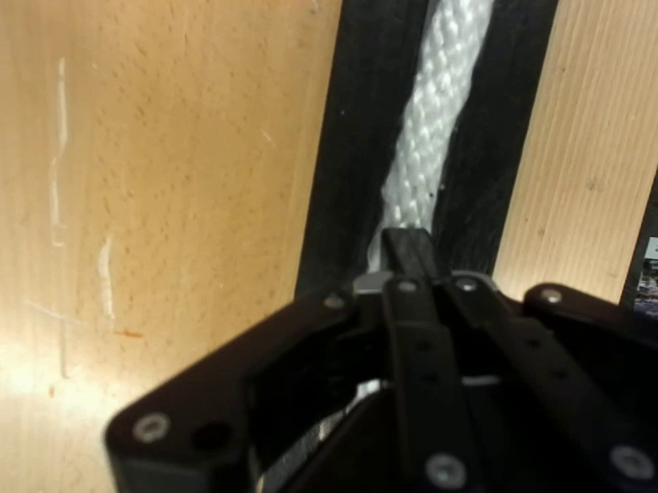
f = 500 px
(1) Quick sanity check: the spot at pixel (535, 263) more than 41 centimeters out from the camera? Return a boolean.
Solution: false
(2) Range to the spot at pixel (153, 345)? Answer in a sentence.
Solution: That's 23.1 centimeters.
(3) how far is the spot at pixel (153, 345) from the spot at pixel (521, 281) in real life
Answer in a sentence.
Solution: I get 17.4 centimeters.
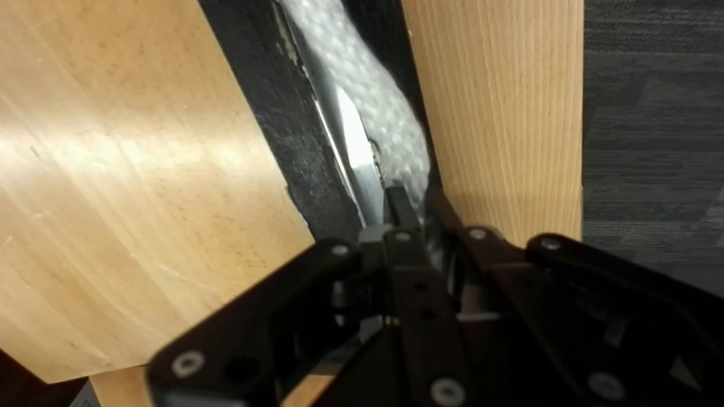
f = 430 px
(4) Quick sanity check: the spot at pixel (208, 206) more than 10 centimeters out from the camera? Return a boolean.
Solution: true
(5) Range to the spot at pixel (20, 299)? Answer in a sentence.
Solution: That's 31.1 centimeters.
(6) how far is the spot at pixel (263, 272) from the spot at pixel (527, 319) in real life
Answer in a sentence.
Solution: I get 24.3 centimeters.
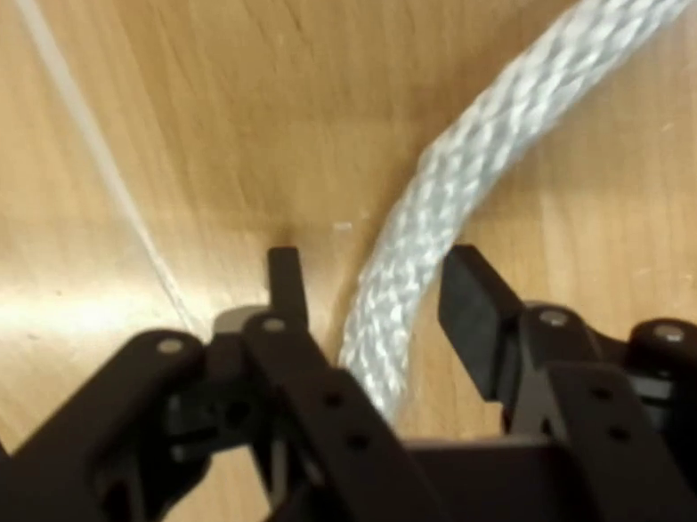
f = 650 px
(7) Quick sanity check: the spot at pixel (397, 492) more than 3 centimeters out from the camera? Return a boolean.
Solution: true
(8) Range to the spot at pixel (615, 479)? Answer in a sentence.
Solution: That's 7.9 centimeters.
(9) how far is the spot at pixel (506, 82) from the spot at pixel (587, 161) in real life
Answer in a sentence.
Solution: I get 3.6 centimeters.
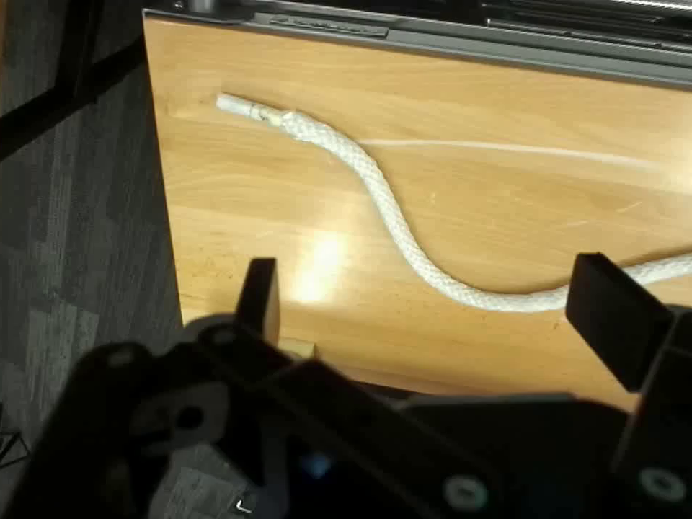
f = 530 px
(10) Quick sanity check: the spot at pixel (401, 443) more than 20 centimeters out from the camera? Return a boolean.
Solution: false
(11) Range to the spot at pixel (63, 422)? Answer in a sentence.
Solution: That's 8.6 centimeters.
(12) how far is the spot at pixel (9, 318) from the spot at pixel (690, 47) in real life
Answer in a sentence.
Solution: I get 232.5 centimeters.
